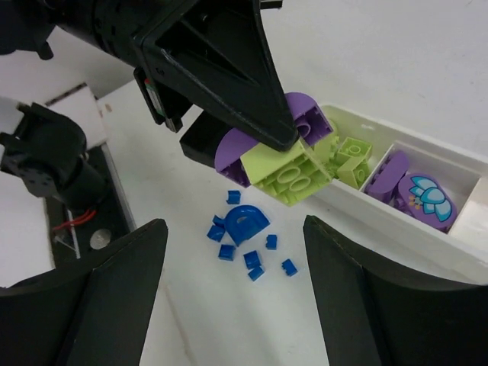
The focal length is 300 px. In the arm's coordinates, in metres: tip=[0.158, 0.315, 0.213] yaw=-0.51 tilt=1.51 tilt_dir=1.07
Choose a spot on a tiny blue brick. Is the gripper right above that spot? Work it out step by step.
Tiny blue brick: pixel (290, 270)
Where the gripper would land: (285, 316)
Offset right in the image ~ 0.011 m
Offset up in the image ~ 0.044 m
Image right, in the arm's axes = (cos(yaw), sin(yaw)) = (cos(-0.51), sin(-0.51)) = (0.873, -0.488)
Image up, in the arm's axes = (-sin(yaw), cos(yaw)) = (0.488, 0.873)
Move = offset right * image right + offset up * image up = 0.011 * (0.873, -0.488) + 0.044 * (0.488, 0.873) = (0.031, 0.033) m
Target = tip + move = (0.158, 0.315) + (0.031, 0.033) = (0.189, 0.348) m
Length of the move = sqrt(0.031**2 + 0.033**2) = 0.045 m
Lined up (within 0.02 m)? 0.045 >= 0.02, so no
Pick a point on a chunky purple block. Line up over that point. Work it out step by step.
Chunky purple block: pixel (421, 197)
Where the gripper would land: (285, 316)
Offset right in the image ~ 0.147 m
Offset up in the image ~ 0.090 m
Image right, in the arm's axes = (cos(yaw), sin(yaw)) = (cos(-0.51), sin(-0.51)) = (0.873, -0.488)
Image up, in the arm's axes = (-sin(yaw), cos(yaw)) = (0.488, 0.873)
Move = offset right * image right + offset up * image up = 0.147 * (0.873, -0.488) + 0.090 * (0.488, 0.873) = (0.172, 0.007) m
Target = tip + move = (0.158, 0.315) + (0.172, 0.007) = (0.330, 0.322) m
Length of the move = sqrt(0.172**2 + 0.007**2) = 0.172 m
Already lined up (within 0.02 m)? 0.172 >= 0.02, so no
